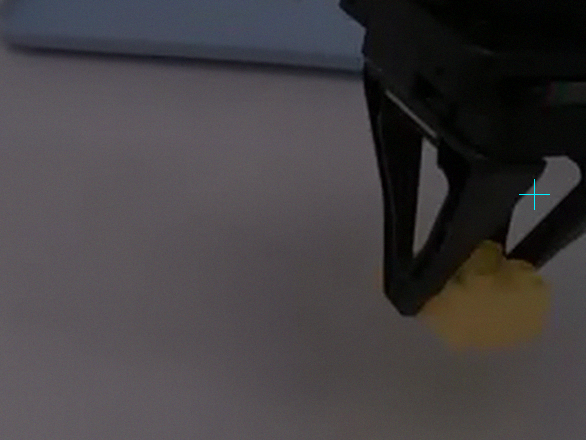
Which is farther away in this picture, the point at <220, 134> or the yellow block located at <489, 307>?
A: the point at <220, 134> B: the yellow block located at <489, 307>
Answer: A
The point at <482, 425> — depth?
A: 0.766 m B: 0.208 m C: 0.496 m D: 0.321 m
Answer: D
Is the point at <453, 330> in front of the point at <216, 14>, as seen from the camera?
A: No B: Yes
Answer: B
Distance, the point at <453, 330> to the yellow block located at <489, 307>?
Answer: 0.013 m
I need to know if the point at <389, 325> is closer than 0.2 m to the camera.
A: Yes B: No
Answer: B
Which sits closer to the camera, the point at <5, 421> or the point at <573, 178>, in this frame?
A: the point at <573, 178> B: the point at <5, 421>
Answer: B
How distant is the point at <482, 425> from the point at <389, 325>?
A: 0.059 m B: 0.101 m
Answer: A
